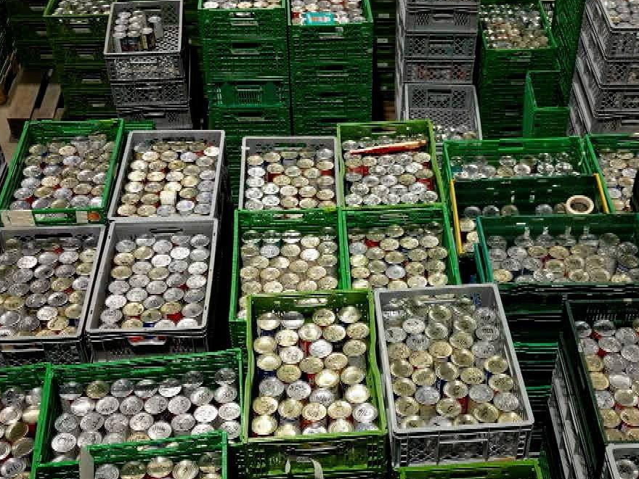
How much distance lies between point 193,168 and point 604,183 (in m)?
2.54

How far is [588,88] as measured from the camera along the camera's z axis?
21.3 feet

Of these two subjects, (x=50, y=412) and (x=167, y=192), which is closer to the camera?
(x=50, y=412)

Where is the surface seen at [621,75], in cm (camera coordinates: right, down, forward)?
(215, -117, 608)

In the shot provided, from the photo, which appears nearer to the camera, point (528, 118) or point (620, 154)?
point (620, 154)

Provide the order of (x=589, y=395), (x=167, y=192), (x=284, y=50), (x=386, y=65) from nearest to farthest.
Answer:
(x=589, y=395), (x=167, y=192), (x=284, y=50), (x=386, y=65)

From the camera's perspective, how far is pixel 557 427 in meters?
4.04

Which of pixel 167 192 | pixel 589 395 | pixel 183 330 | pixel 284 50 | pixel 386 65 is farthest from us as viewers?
pixel 386 65

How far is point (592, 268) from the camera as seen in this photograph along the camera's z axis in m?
4.47

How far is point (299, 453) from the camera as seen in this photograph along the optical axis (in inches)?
139

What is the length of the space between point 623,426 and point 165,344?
7.30ft

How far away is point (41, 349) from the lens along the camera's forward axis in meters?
4.33

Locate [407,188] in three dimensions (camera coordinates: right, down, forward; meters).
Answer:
(0.53, -0.30, 5.18)

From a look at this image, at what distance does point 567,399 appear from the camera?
152 inches

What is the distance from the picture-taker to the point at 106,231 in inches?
195

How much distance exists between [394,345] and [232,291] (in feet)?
3.12

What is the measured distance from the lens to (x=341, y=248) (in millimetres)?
4671

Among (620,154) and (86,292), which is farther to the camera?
(620,154)

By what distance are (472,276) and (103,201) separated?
2171 mm

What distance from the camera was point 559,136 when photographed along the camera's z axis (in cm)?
675

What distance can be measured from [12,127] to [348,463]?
5.49m

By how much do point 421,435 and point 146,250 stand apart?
208 cm

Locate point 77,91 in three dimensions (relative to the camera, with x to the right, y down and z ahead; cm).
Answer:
(-205, -125, 759)
